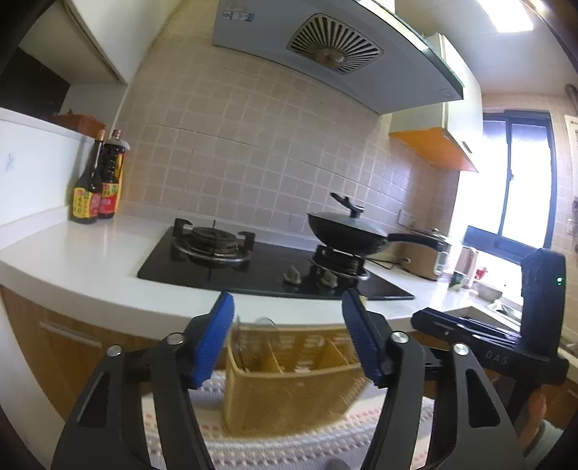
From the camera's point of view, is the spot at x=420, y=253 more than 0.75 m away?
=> Yes
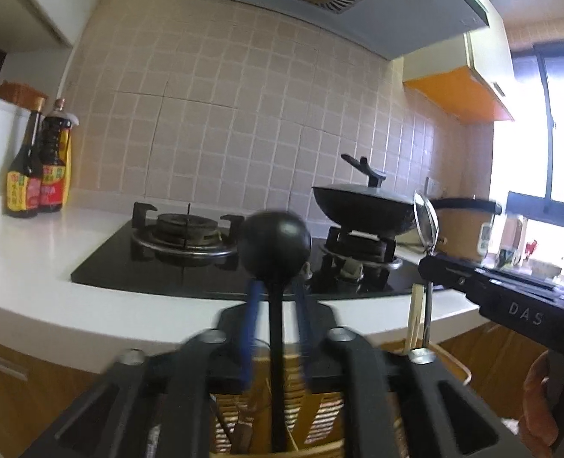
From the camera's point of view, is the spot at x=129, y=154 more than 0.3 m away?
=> Yes
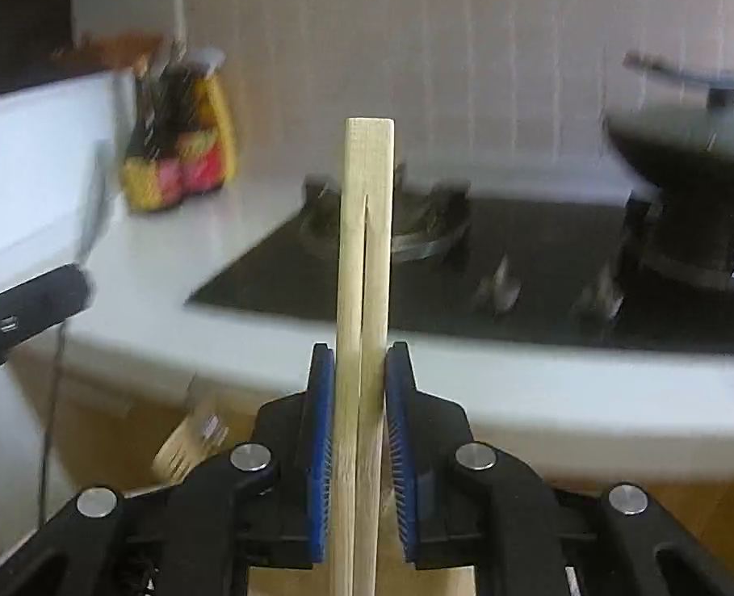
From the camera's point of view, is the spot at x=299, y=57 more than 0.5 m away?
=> Yes
